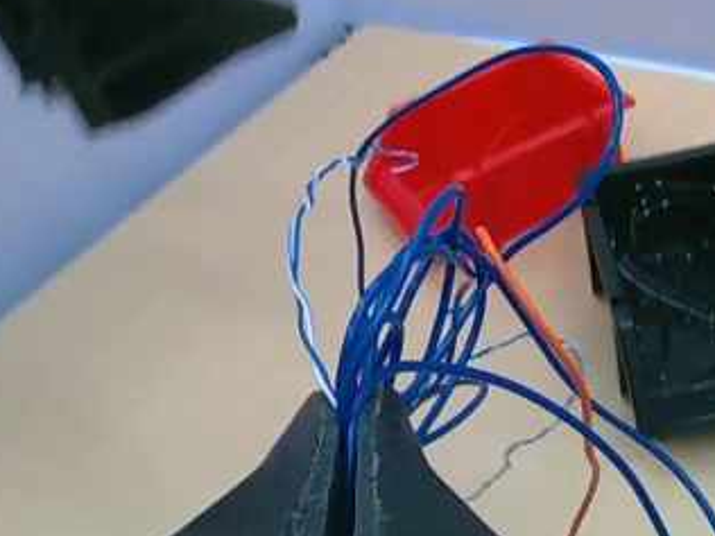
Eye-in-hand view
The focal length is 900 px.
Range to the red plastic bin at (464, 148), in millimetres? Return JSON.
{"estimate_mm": 717}
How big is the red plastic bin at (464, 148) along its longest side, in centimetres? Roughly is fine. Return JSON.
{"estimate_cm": 18}
